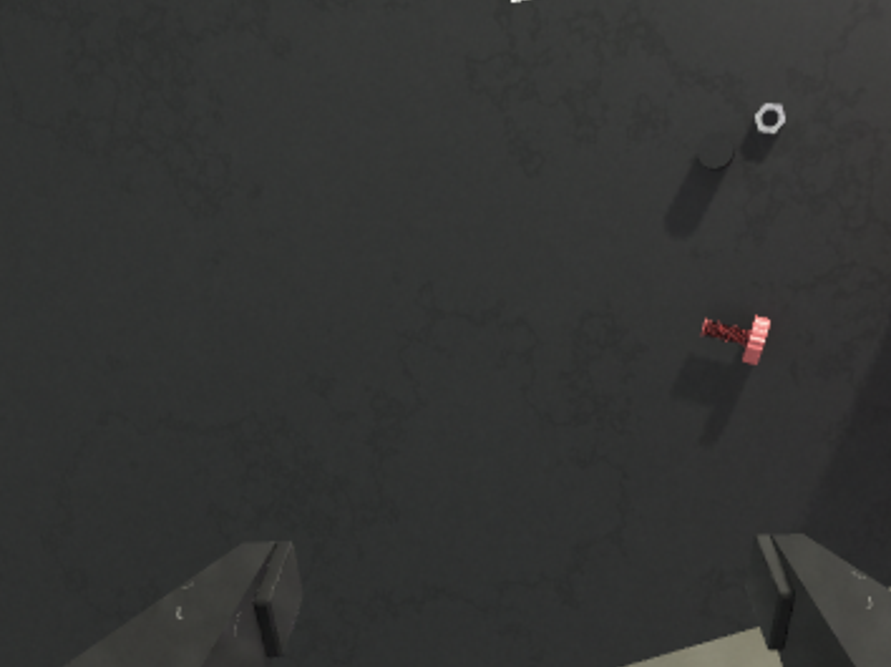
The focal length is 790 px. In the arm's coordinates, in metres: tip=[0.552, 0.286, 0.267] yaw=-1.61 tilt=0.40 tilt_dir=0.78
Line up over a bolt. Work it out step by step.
Bolt: at (741, 336)
Where the gripper would land: (696, 317)
Gap right in the image ~ 0.024 m
Gap up in the image ~ -0.006 m
Image right, in the arm's axes = (cos(yaw), sin(yaw)) = (cos(-1.61), sin(-1.61)) = (-0.039, -0.999)
Image up, in the arm's axes = (-sin(yaw), cos(yaw)) = (0.999, -0.039)
Move = gap right * image right + gap up * image up = 0.024 * (-0.039, -0.999) + (-0.006) * (0.999, -0.039) = (-0.007, -0.024) m
Target = tip + move = (0.552, 0.286) + (-0.007, -0.024) = (0.545, 0.262) m
Length of the move = sqrt((-0.007)**2 + (-0.024)**2) = 0.025 m
Lined up before moving (within 0.02 m)? 0.025 >= 0.02, so no
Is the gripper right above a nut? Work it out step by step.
Nut: at (776, 127)
Where the gripper would land: (696, 317)
Gap right in the image ~ 0.034 m
Gap up in the image ~ 0.094 m
Image right, in the arm's axes = (cos(yaw), sin(yaw)) = (cos(-1.61), sin(-1.61)) = (-0.039, -0.999)
Image up, in the arm's axes = (-sin(yaw), cos(yaw)) = (0.999, -0.039)
Move = gap right * image right + gap up * image up = 0.034 * (-0.039, -0.999) + 0.094 * (0.999, -0.039) = (0.093, -0.038) m
Target = tip + move = (0.552, 0.286) + (0.093, -0.038) = (0.645, 0.248) m
Length of the move = sqrt(0.093**2 + (-0.038)**2) = 0.100 m
Lined up (within 0.02 m)? 0.100 >= 0.02, so no
